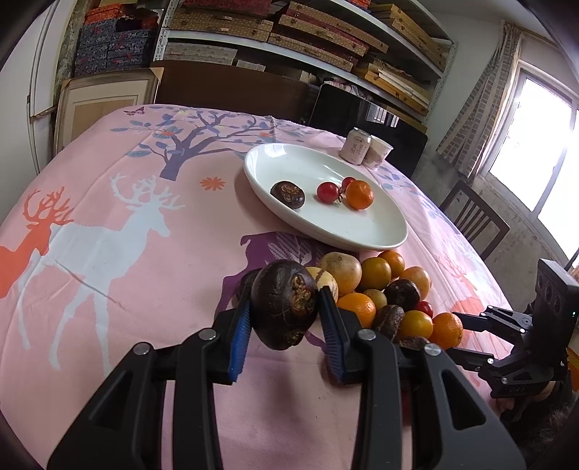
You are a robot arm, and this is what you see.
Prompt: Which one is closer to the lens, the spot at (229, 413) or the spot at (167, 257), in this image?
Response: the spot at (229, 413)

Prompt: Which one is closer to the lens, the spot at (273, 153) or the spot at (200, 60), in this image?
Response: the spot at (273, 153)

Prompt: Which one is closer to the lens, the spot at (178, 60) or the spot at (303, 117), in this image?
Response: the spot at (178, 60)

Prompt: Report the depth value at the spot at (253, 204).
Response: 264 mm

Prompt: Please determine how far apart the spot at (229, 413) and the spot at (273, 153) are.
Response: 350 mm

